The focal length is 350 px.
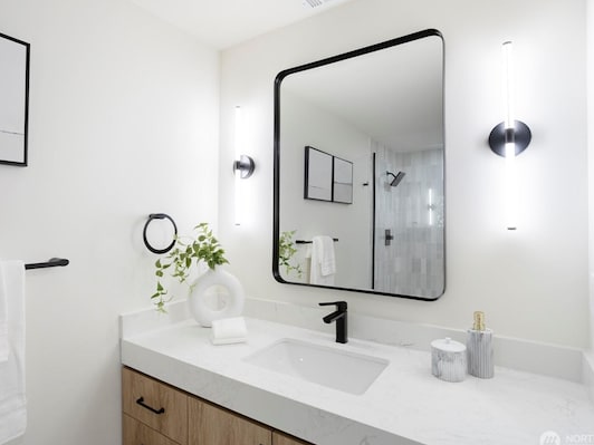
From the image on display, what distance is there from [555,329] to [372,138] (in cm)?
92

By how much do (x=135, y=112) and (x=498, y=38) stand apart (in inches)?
57.5

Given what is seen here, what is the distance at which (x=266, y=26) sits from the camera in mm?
1747

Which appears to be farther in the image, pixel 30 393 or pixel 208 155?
pixel 208 155

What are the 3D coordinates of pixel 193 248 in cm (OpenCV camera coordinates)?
(-48, 12, 164)

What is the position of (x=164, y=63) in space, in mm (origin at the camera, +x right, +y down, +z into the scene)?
(-638, -768, 1675)

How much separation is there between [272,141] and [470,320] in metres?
1.19

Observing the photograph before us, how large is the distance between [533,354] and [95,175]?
1721 mm

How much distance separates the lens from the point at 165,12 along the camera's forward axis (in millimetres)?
1616

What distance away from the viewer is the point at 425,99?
4.55 feet

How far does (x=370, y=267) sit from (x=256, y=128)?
93cm

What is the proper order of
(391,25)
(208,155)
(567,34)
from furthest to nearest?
(208,155)
(391,25)
(567,34)

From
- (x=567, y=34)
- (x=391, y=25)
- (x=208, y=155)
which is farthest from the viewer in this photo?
(x=208, y=155)

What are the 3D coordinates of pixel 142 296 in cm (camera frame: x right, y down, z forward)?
(-70, 33, 158)

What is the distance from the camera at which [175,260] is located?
1.66 metres

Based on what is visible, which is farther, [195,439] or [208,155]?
[208,155]

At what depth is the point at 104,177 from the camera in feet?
4.69

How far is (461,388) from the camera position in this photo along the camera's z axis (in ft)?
3.57

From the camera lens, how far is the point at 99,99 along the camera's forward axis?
1414mm

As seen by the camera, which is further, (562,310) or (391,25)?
(391,25)

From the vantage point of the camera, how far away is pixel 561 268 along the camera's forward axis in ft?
3.84

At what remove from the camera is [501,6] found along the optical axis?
1.26m

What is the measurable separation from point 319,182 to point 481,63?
76 cm
